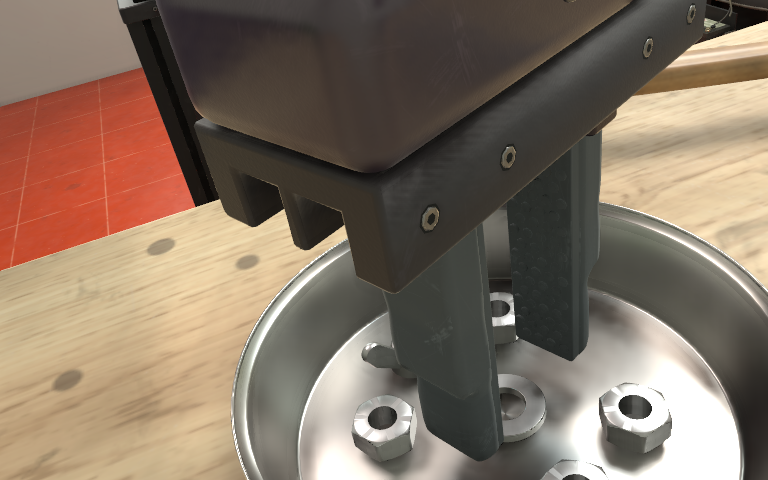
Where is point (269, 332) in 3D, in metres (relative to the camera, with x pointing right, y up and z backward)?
(-0.035, -0.029, -0.211)

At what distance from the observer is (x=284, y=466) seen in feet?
0.628

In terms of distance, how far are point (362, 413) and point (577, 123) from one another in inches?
4.35

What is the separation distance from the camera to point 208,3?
3.82 inches

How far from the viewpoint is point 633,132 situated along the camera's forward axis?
1.157 ft

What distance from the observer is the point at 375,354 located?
20.8 centimetres

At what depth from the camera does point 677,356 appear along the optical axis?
0.212m

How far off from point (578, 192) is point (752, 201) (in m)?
0.161

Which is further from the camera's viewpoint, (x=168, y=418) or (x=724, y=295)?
(x=168, y=418)

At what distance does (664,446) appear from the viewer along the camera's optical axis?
0.613 ft

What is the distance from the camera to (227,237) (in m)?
0.334

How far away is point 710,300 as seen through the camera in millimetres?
205

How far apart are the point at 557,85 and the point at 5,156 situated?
3.174 metres

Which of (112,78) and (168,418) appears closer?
(168,418)

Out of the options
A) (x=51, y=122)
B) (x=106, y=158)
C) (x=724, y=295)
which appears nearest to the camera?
(x=724, y=295)

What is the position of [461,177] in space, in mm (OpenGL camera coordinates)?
(12, 10, -107)

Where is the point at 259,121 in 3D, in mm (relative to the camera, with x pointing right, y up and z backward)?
(-19, 18, -104)

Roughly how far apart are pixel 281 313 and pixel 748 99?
0.284 metres

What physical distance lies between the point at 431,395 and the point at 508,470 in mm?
36

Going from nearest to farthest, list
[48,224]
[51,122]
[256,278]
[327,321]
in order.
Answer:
[327,321] < [256,278] < [48,224] < [51,122]

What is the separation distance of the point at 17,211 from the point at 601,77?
103.95 inches

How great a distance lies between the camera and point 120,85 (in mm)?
3341

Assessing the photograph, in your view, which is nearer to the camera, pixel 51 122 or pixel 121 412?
pixel 121 412
